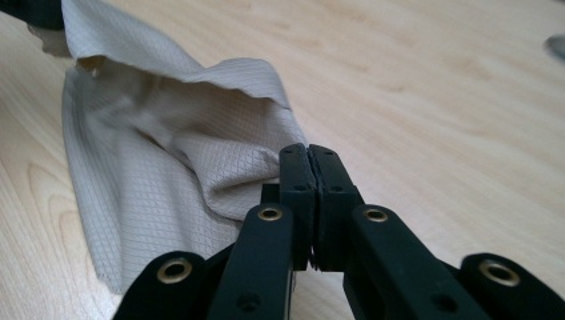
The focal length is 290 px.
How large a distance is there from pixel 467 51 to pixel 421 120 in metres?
0.103

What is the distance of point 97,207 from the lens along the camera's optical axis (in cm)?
16.5

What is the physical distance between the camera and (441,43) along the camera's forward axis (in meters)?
0.259

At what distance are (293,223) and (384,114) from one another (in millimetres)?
166

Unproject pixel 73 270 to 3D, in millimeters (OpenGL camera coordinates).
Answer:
(-107, -57, -148)

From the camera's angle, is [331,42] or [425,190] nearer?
[425,190]

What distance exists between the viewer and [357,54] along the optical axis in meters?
0.247

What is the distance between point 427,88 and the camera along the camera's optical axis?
0.226 meters

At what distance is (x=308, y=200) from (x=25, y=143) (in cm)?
21.1

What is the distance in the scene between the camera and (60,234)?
0.158 metres

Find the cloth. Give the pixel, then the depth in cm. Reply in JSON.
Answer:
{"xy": [167, 166], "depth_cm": 17.6}

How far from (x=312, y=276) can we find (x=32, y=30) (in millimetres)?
194

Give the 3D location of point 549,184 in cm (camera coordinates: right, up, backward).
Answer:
(16.8, -1.6, -18.1)

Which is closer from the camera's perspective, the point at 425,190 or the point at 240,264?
the point at 240,264

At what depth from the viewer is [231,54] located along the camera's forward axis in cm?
24.4

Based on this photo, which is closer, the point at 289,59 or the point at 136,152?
the point at 136,152

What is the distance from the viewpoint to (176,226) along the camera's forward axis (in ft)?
0.505

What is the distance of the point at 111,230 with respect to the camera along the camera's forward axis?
15.8 cm
